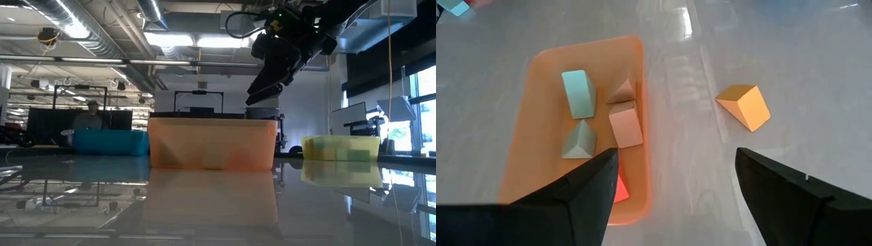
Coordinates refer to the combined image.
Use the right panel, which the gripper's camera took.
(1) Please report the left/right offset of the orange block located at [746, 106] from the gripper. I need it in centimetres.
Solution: Right 8.7 centimetres.
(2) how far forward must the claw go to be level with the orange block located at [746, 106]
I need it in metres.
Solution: 0.127 metres.
